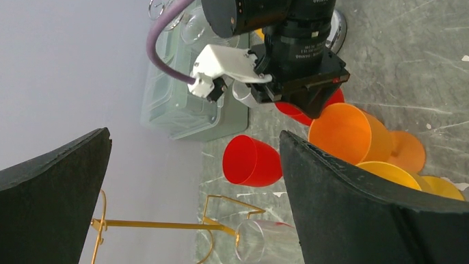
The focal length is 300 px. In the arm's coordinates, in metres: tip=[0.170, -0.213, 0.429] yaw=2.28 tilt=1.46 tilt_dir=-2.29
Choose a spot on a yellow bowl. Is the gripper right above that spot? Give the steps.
Yellow bowl: at (404, 175)
Going straight down, the gripper lands at: (468, 214)
Offset right in the picture ~ -0.007 m
Offset up in the picture ~ 0.027 m
Picture right, in the arm's axes = (cos(yaw), sin(yaw)) = (cos(2.28), sin(2.28)) = (-0.651, 0.759)
Picture up, in the arm's axes = (-sin(yaw), cos(yaw)) = (-0.759, -0.651)
Move = offset right * picture right + offset up * picture up = -0.007 * (-0.651, 0.759) + 0.027 * (-0.759, -0.651) = (-0.016, -0.023) m
New position = tip + move = (0.170, -0.213) + (-0.016, -0.023) = (0.154, -0.236) m
Distance to move = sqrt((-0.016)**2 + (-0.023)**2) = 0.028 m
Lined up (within 0.02 m)? 0.028 >= 0.02, so no
